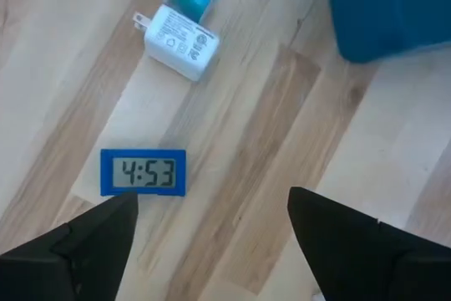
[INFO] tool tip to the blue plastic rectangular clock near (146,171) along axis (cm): 9.1
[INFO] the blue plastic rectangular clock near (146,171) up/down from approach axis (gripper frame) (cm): down by 2.8
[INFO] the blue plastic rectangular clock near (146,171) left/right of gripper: left
